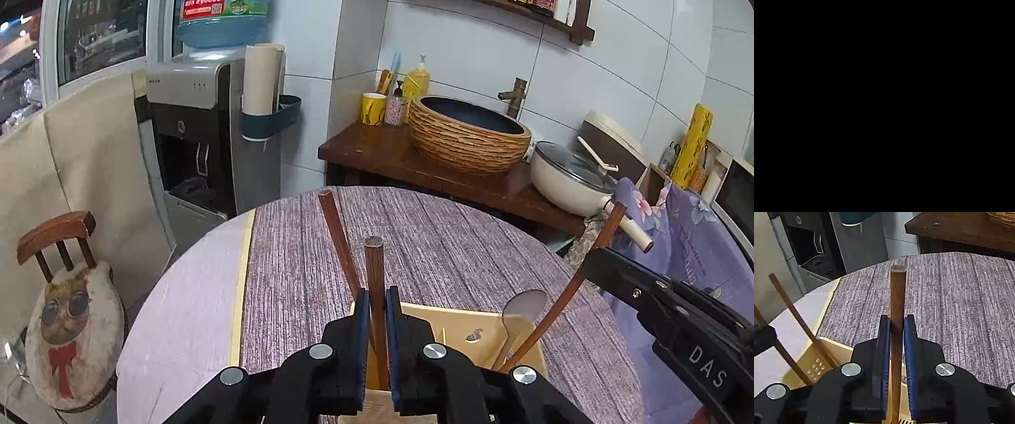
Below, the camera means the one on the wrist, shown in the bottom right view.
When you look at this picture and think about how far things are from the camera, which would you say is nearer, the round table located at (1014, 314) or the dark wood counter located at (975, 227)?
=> The round table.
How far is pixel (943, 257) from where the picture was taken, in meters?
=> 0.593 m.
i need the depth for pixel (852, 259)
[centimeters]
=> 90.1 cm.
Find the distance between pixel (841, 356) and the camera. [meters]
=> 0.259 m.
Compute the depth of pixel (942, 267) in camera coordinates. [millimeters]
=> 564 mm.
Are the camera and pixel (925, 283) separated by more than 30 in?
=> No.
